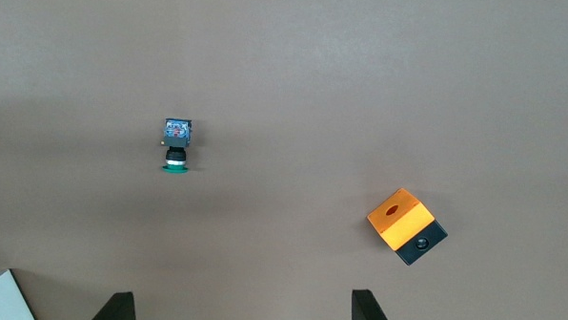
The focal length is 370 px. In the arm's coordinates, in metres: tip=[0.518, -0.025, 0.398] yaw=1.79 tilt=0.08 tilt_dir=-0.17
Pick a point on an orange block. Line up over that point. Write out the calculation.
Orange block: pixel (402, 216)
Spot straight below the gripper: (266, 150)
Gap right in the picture ≈ 0.187 m
Gap up in the picture ≈ -0.082 m
Picture right, in the arm's axes = (cos(yaw), sin(yaw)) = (cos(1.79), sin(1.79)) = (-0.217, 0.976)
Picture up, in the arm's axes = (-sin(yaw), cos(yaw)) = (-0.976, -0.217)
Move = gap right × picture right + gap up × picture up = 0.187 × (-0.217, 0.976) + (-0.082) × (-0.976, -0.217) = (0.039, 0.200) m
New position = tip + move = (0.518, -0.025) + (0.039, 0.200) = (0.557, 0.175) m
Length of the move = √(0.039² + 0.200²) = 0.204 m
Lined up before moving (within 0.02 m)? 0.204 ≥ 0.02, so no
